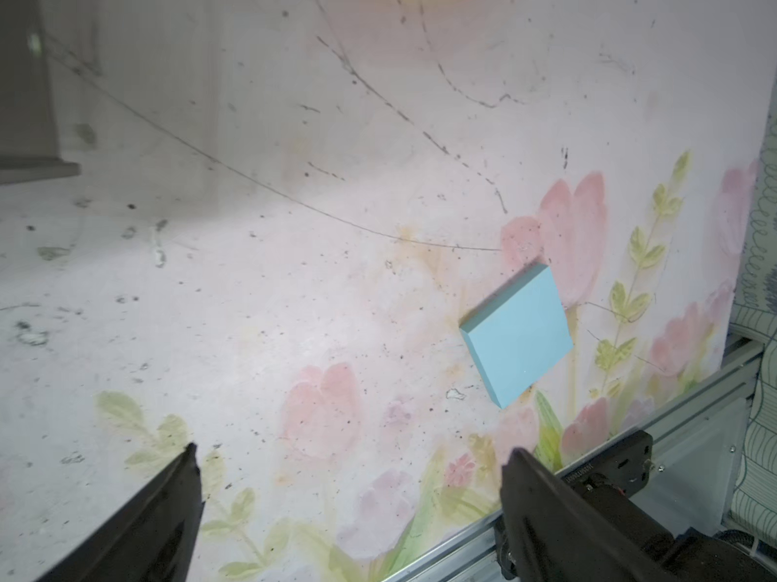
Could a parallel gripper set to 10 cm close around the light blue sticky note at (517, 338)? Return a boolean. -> True
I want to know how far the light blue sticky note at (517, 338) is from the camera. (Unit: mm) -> 243
